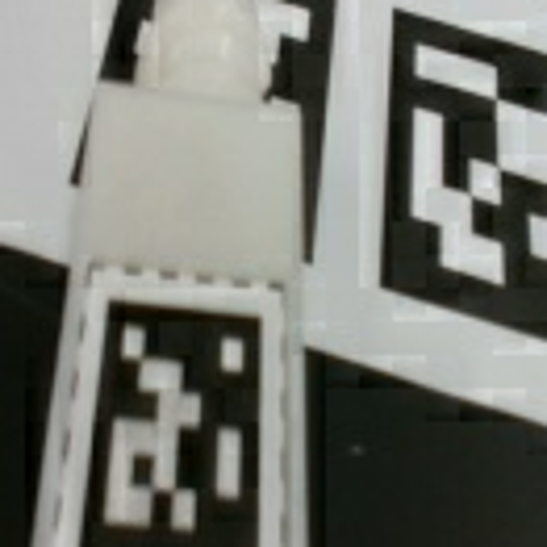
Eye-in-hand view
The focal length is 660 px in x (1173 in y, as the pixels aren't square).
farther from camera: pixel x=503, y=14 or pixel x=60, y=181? Pixel x=503, y=14.
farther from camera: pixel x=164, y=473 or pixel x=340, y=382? Pixel x=340, y=382.
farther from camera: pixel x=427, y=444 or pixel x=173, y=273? Pixel x=427, y=444.
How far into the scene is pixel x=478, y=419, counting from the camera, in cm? Roughly 11.8 centimetres.
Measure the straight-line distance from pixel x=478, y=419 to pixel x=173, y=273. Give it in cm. Roughly 6.0 centimetres.
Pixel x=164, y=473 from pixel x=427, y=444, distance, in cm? Roughly 5.4 centimetres.
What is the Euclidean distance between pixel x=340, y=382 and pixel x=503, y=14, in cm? Roughly 7.6 centimetres.
